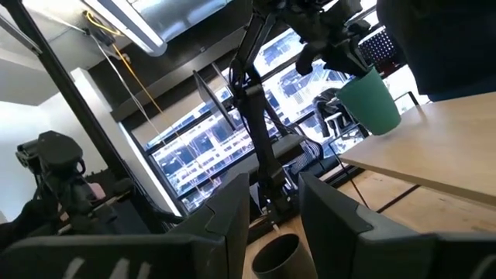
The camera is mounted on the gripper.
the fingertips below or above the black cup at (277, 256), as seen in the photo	above
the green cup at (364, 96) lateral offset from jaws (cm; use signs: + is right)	17
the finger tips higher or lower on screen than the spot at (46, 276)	higher
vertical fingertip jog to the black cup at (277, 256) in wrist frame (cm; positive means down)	23
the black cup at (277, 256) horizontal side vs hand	right
